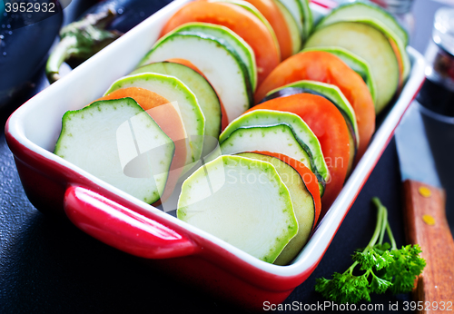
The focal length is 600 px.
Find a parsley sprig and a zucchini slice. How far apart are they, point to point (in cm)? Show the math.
Parsley sprig: at (375, 267), depth ≈ 30.9 cm
Zucchini slice: at (118, 146), depth ≈ 28.6 cm
Difference across the image ≈ 14.3 cm
Depth difference = 30.9 - 28.6 = 2.3 cm
Straight-line distance = √(difference across the image² + depth difference²) = √(14.3² + 2.3²) = 14.5 cm
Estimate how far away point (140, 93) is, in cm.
29.6
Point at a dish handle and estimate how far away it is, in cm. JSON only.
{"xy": [123, 226], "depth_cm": 24.6}
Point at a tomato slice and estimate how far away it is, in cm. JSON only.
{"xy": [323, 132], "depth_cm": 31.1}
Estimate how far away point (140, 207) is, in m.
0.26
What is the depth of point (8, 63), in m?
0.36
